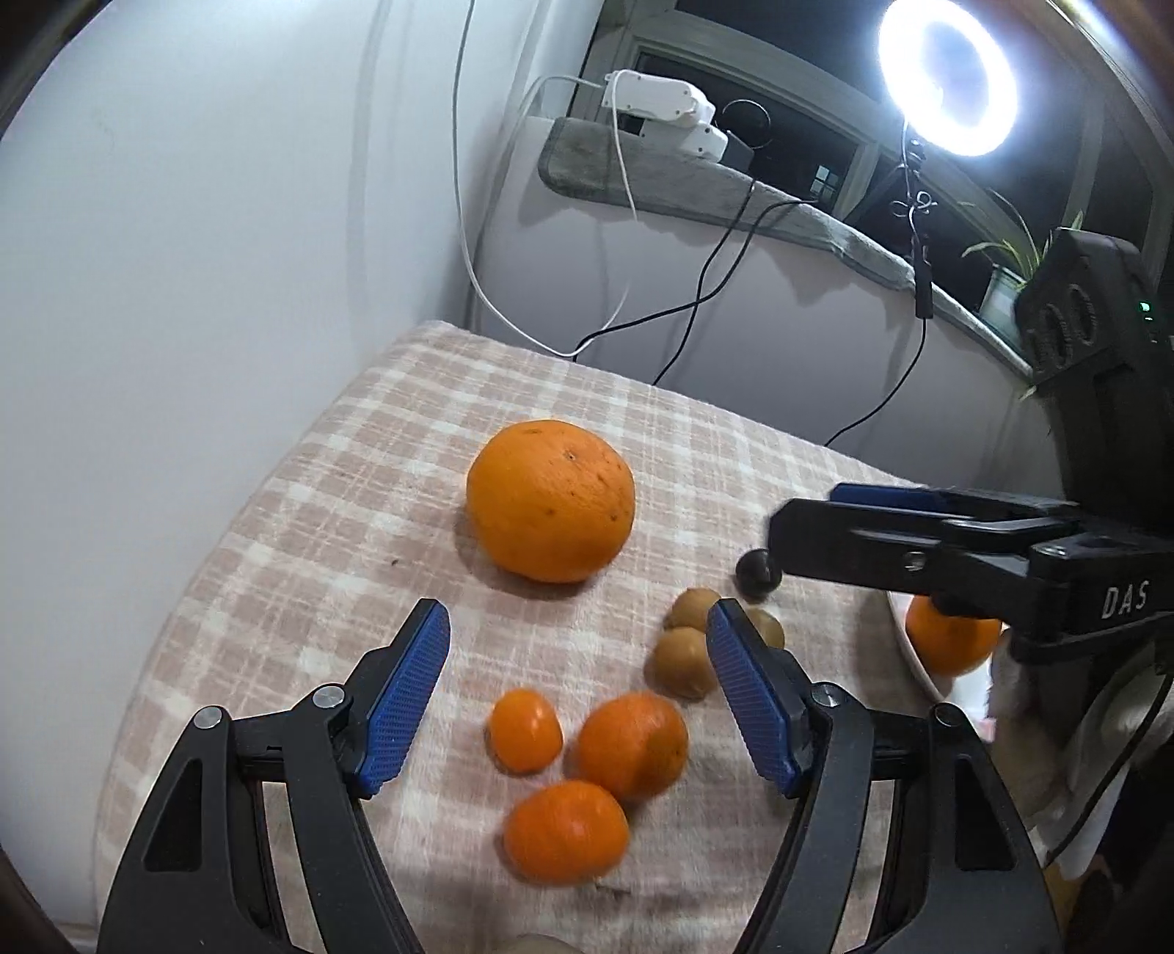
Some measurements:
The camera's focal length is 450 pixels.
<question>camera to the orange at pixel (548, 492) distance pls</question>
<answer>16.7 cm.</answer>
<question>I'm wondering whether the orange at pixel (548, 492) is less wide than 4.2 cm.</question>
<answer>No.</answer>
